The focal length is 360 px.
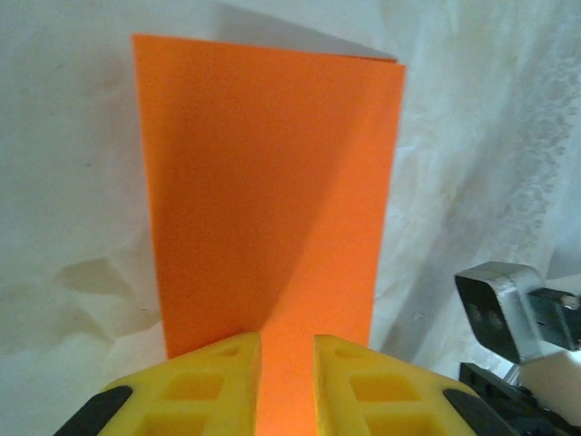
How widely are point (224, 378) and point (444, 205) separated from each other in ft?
0.507

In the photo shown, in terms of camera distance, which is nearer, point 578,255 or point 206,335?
point 206,335

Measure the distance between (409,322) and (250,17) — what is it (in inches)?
6.77

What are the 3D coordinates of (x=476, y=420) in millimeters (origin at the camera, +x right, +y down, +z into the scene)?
(30, 31, 55)

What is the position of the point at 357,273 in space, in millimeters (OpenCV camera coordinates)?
(28, 20, 138)

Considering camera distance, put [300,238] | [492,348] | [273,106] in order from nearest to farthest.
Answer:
[273,106], [300,238], [492,348]

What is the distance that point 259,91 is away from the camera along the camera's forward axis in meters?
0.085

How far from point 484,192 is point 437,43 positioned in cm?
12.0

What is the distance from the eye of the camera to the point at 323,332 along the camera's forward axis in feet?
0.435

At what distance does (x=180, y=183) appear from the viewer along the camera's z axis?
3.05 inches

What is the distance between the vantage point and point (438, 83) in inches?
5.77

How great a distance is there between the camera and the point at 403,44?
0.123 m

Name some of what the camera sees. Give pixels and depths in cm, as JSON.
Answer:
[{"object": "paper", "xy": [263, 182], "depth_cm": 9.3}]

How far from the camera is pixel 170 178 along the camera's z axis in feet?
0.249

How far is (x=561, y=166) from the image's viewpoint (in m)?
0.375

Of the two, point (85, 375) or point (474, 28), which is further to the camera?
point (474, 28)

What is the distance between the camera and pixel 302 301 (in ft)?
0.388

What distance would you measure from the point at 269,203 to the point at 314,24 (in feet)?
0.159
